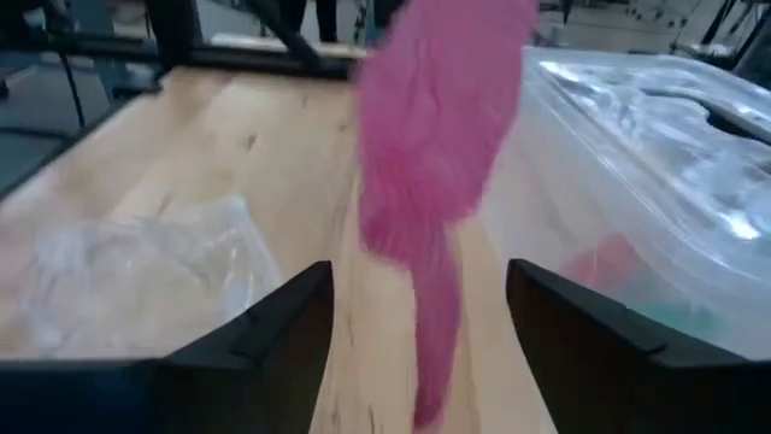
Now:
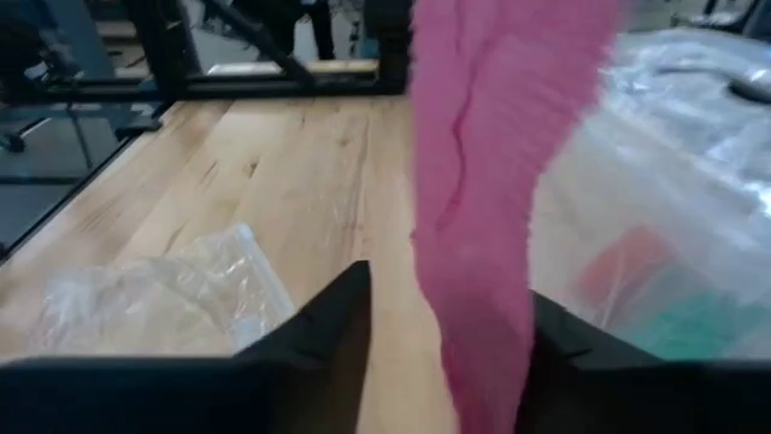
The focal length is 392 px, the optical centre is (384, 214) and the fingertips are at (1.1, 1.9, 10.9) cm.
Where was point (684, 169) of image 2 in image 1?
[660, 186]
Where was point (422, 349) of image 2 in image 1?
[404, 328]
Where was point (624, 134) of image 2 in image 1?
[609, 147]
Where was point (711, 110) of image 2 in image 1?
[691, 135]
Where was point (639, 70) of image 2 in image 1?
[632, 92]
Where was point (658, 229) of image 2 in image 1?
[632, 239]
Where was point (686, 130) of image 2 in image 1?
[666, 151]
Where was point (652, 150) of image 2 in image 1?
[632, 164]
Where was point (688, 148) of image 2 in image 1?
[666, 168]
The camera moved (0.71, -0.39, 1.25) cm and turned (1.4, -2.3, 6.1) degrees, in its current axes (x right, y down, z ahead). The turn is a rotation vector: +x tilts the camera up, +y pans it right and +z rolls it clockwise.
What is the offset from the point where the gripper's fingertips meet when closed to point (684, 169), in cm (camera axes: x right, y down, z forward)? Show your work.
Match in image 1: (660, 186)
Lens distortion: small
Without the rotation = (660, 186) rotated by (-1.4, 2.3, -6.1) degrees = (679, 164)
Shift in x = 679 - 684 = -5 px, too small to triangulate
Depth by eye ≈ 16.6 cm
Right of the camera ≈ 12.9 cm
Down from the camera ≈ -2.0 cm
From the fingertips = (right, down, depth) - fingertips = (12.9, -2.0, 16.6) - (1.1, 1.9, 10.9) = (11.8, -3.9, 5.7) cm
Between the fingers? no
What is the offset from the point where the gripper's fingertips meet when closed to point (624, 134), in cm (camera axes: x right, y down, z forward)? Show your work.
Match in image 1: (609, 147)
Lens distortion: small
Without the rotation = (609, 147) rotated by (-1.4, 2.3, -6.1) degrees = (621, 131)
Shift in x = 621 - 624 = -3 px, too small to triangulate
Depth by eye ≈ 19.0 cm
Right of the camera ≈ 11.8 cm
Down from the camera ≈ -3.9 cm
From the fingertips = (right, down, depth) - fingertips = (11.8, -3.9, 19.0) - (1.1, 1.9, 10.9) = (10.7, -5.8, 8.1) cm
Between the fingers? no
